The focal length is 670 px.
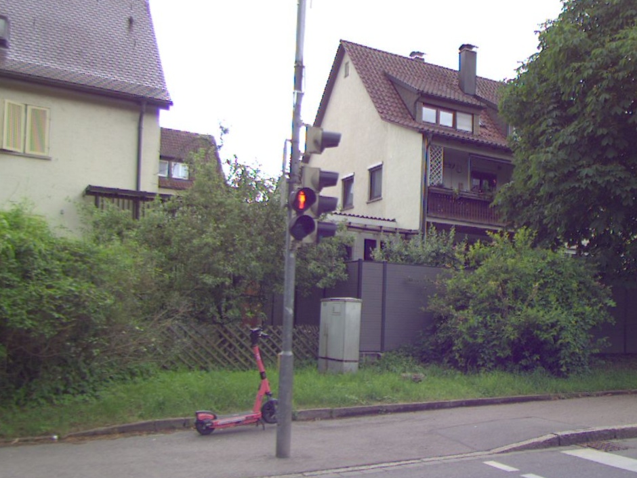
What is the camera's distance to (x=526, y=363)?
12.5m

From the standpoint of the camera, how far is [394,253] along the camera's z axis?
1648 cm

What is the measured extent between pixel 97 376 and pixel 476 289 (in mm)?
7454

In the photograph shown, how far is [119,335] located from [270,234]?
5194 millimetres

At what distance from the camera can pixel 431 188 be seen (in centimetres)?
2292

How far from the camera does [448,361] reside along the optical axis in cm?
1300

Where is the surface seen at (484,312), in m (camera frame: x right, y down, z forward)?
(3.19, 1.34, 12.48)

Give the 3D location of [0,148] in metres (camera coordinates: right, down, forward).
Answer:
(-8.40, -2.27, 19.26)

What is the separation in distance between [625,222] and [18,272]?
40.5ft

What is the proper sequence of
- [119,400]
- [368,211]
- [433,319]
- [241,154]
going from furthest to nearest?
1. [368,211]
2. [241,154]
3. [433,319]
4. [119,400]

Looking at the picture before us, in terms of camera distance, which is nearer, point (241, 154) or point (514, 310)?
point (514, 310)

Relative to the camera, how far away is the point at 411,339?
14225 mm

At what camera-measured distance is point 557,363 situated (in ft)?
38.5

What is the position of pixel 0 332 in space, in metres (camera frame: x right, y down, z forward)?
(-4.00, 1.16, 8.95)

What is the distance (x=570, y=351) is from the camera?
40.1ft

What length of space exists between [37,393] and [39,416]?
636mm

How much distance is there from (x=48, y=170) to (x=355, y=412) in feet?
44.9

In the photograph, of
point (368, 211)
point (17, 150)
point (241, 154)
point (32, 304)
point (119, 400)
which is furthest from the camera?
point (368, 211)

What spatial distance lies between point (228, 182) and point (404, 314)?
5154mm

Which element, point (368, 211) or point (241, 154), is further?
point (368, 211)

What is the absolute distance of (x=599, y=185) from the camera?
14.0m

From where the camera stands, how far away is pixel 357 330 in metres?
13.8

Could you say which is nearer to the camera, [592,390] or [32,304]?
[32,304]
